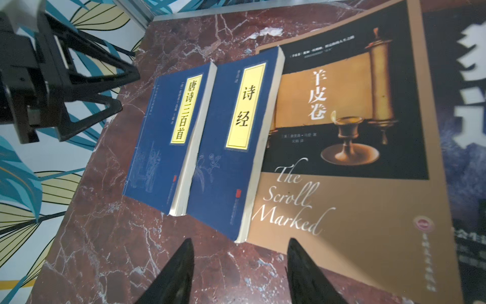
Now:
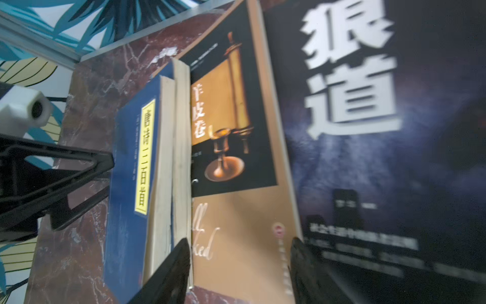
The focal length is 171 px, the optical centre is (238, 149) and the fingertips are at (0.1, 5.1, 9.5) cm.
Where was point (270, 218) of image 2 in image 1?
[412, 210]
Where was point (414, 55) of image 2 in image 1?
out of view
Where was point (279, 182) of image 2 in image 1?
[430, 177]
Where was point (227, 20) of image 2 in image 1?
[374, 15]
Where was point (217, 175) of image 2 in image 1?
[338, 159]
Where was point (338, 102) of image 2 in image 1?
out of view
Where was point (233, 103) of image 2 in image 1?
[371, 94]
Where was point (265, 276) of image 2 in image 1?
[400, 266]
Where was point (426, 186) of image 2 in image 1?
out of view
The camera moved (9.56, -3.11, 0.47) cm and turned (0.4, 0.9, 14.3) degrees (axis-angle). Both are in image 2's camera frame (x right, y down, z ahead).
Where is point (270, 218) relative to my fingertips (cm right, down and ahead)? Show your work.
In image 1: (412, 210)
Lens distortion: small
With the camera's turn undone = (412, 210) rotated by (-0.4, -0.9, -14.3) degrees = (417, 166)
Disparity in x = 417 - 270 = 147 px
Pixels from centre = 417 - 238 = 179 px
Depth = (focal length × move right - pixels from centre × move ahead) / disparity = (171 × 9.56 - 179 × 0.47) / 147 = (1634.76 - 84.13) / 147 = 1550.63 / 147 = 10.5 cm
Right of the camera ≈ 2.0 cm
Down from the camera ≈ 3.9 cm
Offset = (right, down, depth) - fingertips = (2.0, 3.9, 10.5) - (0.1, 5.1, 9.5) = (1.9, -1.2, 1.0) cm
If I closed now, would that point be between the fingertips? maybe
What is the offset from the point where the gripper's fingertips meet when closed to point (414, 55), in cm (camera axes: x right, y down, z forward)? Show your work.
In image 1: out of view, so can't triangulate
Depth by eye ≈ 9.2 cm
Right of the camera ≈ 9.5 cm
Down from the camera ≈ -4.7 cm
Offset = (right, down, depth) - fingertips = (9.5, -4.7, 9.2) - (0.1, 5.1, 9.5) = (9.4, -9.8, -0.3) cm
If I closed now, would that point be between the fingertips? no
